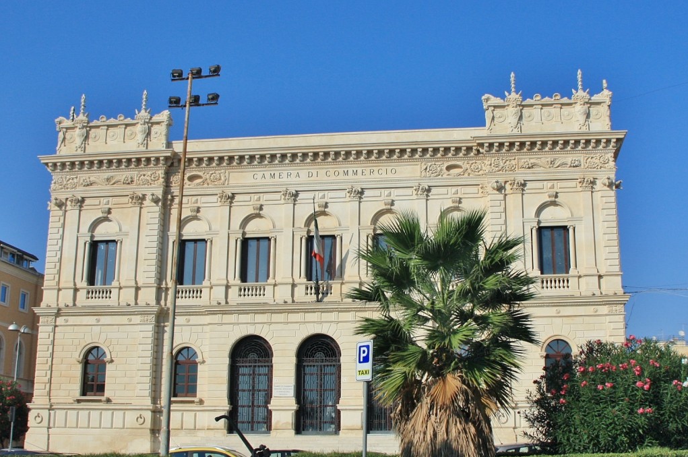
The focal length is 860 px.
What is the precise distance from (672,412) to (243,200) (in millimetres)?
20108

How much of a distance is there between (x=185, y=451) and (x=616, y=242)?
19.2m

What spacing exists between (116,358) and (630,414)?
71.1ft

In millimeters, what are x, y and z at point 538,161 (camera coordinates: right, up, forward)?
(7887, 2725, 34747)

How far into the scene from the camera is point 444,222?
69.8 ft

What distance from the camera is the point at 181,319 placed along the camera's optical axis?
3566 centimetres

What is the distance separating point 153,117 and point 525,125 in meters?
16.0

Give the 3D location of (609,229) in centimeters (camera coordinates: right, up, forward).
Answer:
(1047, -4, 3371)

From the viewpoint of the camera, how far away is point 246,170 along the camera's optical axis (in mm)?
36720

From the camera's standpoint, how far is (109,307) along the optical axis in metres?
35.7

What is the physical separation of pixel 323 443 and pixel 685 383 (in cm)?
1529

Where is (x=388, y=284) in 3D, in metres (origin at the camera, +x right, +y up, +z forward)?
(1.11, -1.39, 21.36)

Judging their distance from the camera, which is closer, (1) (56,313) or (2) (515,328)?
(2) (515,328)

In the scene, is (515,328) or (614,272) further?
(614,272)

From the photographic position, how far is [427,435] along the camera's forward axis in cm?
1928

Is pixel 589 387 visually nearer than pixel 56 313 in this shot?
Yes

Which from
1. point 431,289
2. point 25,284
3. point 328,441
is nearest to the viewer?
point 431,289

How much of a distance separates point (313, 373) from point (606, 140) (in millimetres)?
15091

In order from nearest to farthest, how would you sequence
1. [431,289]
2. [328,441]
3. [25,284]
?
[431,289]
[328,441]
[25,284]

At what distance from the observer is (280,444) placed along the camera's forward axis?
33.0m

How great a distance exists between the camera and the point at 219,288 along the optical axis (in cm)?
3538

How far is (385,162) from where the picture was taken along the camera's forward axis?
35874mm

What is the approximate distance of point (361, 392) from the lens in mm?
33562
